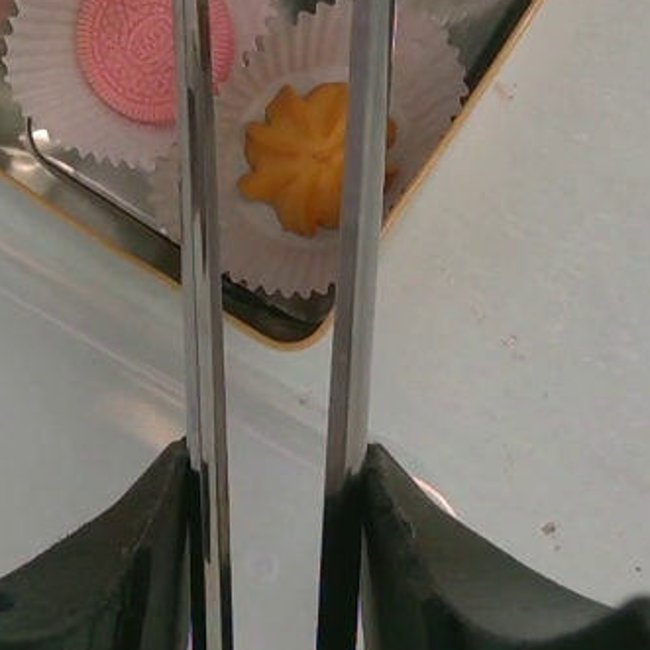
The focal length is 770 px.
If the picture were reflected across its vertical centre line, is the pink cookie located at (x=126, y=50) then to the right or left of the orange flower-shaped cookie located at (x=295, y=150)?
right

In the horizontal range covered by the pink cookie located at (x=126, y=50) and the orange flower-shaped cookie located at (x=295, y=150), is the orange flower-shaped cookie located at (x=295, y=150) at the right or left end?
right

